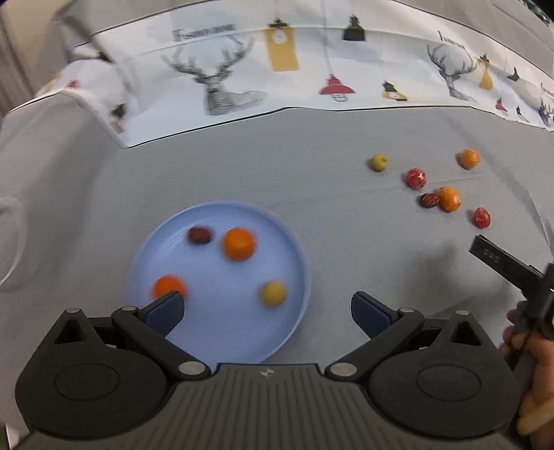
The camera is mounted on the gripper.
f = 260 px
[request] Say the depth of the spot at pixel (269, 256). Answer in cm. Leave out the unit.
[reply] 29.5
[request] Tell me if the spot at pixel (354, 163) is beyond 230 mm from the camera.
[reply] yes
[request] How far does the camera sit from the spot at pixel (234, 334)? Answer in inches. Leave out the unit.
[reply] 9.9
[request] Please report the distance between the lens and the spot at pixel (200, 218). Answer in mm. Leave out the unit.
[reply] 317
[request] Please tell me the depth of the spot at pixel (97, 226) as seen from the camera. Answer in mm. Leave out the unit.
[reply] 313
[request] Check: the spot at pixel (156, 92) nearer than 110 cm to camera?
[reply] yes
